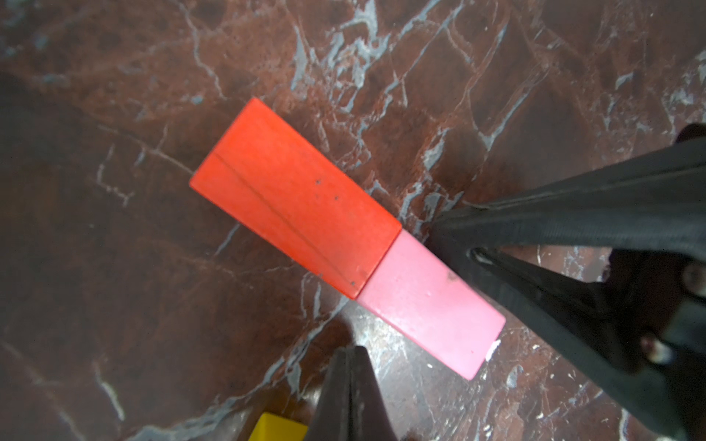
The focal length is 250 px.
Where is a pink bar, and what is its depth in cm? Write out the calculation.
Pixel: (428, 305)
Opposite edges: (412, 340), (458, 276)
Apparent size = sqrt((458 - 412)^2 + (340 - 276)^2) = 79 px
True size ≈ 2.8 cm
Depth = focal length * true size / apparent size = 250 * 2.8 / 79 = 8.9 cm
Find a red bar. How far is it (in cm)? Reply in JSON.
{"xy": [294, 198], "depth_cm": 7.5}
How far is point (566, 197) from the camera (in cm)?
7.3
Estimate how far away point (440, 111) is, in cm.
10.2
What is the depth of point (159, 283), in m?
0.08
